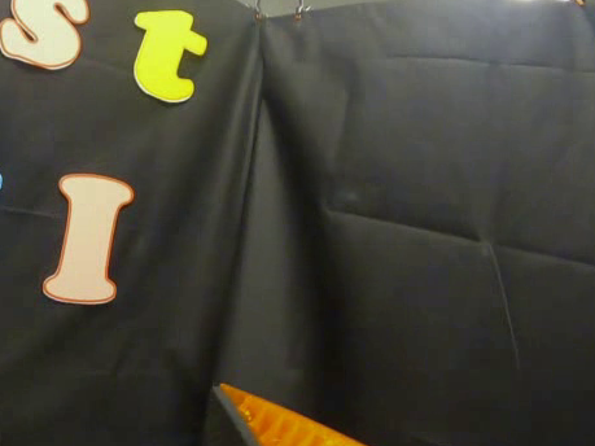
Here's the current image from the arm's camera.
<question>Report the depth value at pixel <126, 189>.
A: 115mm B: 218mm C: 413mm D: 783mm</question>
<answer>D</answer>
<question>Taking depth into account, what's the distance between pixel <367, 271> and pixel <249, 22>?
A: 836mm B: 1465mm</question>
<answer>A</answer>
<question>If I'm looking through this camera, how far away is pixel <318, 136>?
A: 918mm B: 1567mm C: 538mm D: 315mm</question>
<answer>A</answer>
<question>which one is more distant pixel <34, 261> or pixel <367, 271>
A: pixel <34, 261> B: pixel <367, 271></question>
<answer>B</answer>
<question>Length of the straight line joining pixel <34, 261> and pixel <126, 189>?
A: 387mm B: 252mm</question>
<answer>B</answer>
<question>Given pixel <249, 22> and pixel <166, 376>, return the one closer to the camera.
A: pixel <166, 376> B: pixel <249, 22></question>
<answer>A</answer>
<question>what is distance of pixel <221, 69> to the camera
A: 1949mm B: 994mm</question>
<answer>B</answer>
